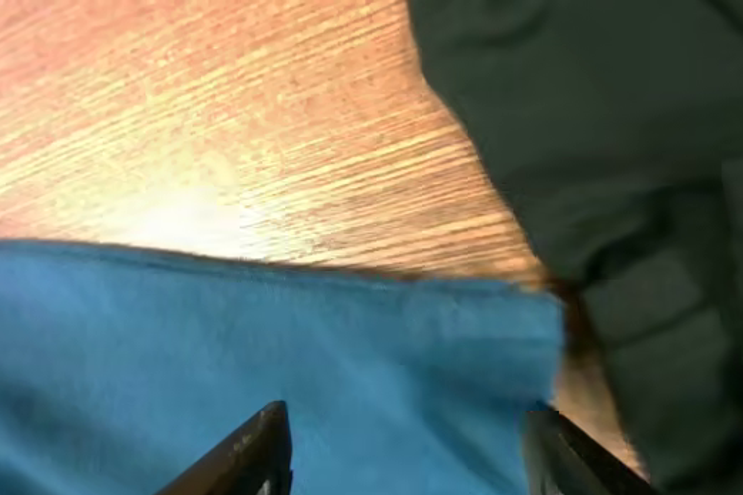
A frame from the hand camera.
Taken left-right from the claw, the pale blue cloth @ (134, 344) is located 3.9 in to the left.
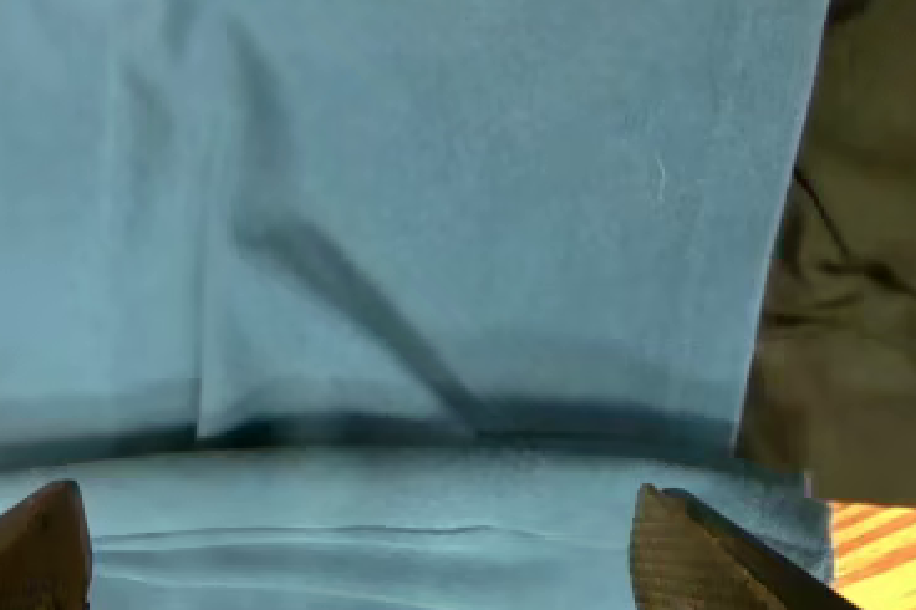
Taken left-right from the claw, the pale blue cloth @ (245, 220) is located 2.1 in to the left.
